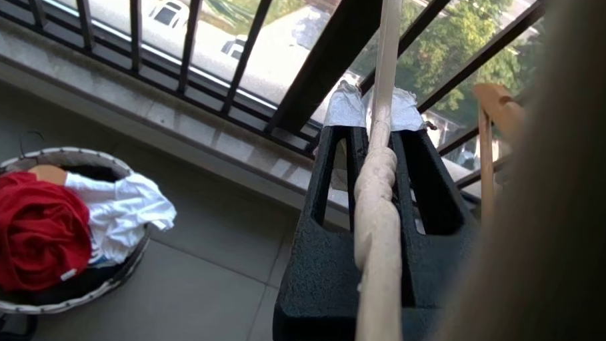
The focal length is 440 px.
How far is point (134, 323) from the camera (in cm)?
119.4
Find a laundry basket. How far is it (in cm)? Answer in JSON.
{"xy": [93, 163], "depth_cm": 103.8}
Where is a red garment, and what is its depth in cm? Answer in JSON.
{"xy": [25, 247], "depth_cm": 85.2}
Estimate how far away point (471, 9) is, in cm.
72.7
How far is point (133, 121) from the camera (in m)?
1.208
